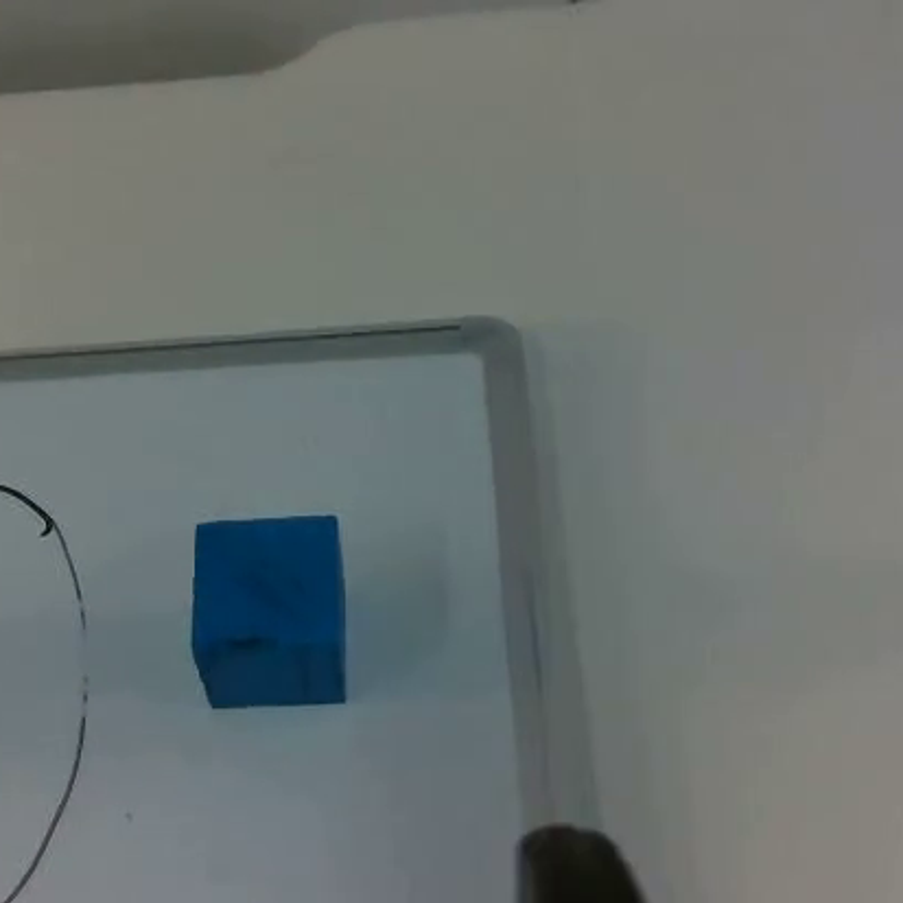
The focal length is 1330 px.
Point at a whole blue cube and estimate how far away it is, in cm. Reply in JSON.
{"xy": [270, 595], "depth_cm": 43.2}
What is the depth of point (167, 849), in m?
0.447
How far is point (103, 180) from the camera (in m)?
0.614
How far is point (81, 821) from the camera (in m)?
0.455
